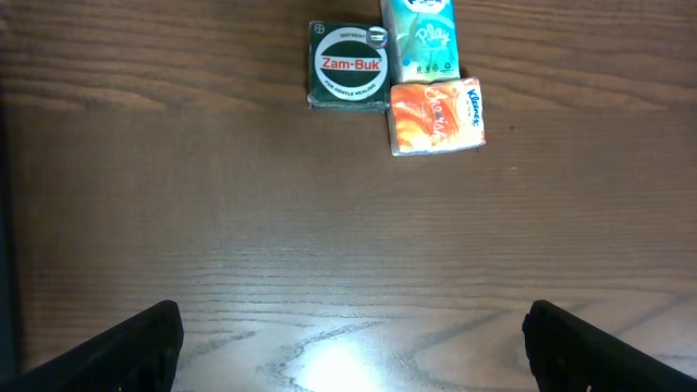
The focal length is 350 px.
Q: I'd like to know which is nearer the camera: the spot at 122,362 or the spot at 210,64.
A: spot at 122,362
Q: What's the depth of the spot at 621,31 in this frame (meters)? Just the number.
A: 0.324
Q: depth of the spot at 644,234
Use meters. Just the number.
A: 0.333
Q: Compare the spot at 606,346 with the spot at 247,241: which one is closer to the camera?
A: spot at 606,346
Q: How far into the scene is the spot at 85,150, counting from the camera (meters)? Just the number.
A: 0.270
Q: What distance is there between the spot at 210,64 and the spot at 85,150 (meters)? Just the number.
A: 0.117
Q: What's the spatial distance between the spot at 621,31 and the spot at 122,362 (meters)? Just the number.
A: 0.433
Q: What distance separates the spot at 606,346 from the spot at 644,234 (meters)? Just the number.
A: 0.350
